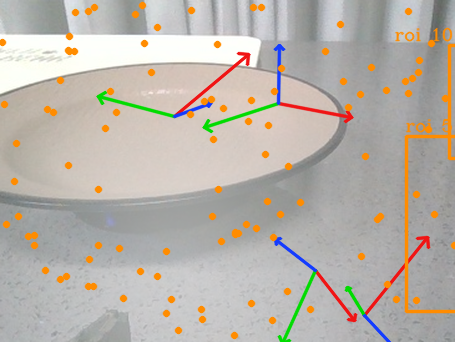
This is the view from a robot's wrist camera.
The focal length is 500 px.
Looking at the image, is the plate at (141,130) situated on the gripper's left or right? left
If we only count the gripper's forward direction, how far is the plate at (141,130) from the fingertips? 9.8 inches
